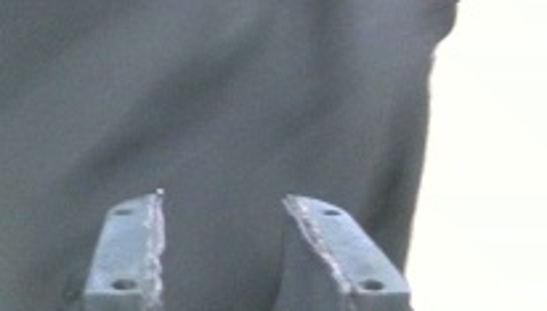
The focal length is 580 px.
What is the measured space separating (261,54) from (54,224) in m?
0.094

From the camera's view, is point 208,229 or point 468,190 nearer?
point 208,229

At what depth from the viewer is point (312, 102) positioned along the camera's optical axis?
18.8 cm

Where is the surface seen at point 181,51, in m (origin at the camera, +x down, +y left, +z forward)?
(-0.033, 0.030, 0.189)

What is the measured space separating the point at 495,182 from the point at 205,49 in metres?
0.099

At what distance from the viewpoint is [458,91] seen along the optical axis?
21.1 cm

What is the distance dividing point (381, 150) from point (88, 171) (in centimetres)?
8.6

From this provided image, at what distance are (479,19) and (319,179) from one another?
0.362 feet

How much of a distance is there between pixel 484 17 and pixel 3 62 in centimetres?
17.6

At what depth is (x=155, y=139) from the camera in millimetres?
167

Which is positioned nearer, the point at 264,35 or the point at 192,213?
the point at 192,213

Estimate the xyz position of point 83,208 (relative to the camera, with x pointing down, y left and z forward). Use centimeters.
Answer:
(1.3, 4.8, 14.1)

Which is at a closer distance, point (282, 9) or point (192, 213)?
point (192, 213)

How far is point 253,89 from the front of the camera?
0.618ft

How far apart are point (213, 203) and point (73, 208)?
3.7 cm

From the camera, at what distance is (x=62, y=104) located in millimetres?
166

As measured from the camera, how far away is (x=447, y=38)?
0.227 metres

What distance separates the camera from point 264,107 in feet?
0.604

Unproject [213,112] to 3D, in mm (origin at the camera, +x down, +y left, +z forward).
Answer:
(-13, 19, 179)

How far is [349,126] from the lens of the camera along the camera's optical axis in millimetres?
183

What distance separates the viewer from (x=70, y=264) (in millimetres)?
131
